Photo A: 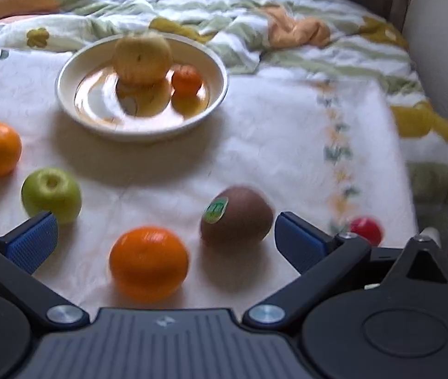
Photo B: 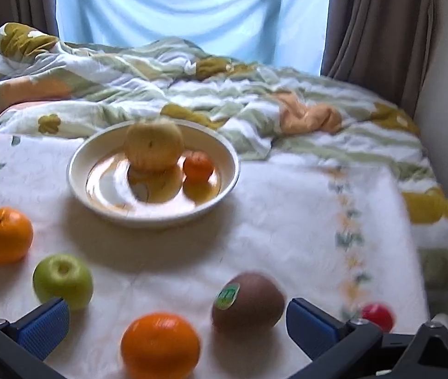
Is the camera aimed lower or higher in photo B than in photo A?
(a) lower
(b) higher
b
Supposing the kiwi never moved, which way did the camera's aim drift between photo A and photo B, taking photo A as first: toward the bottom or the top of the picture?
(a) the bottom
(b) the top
b
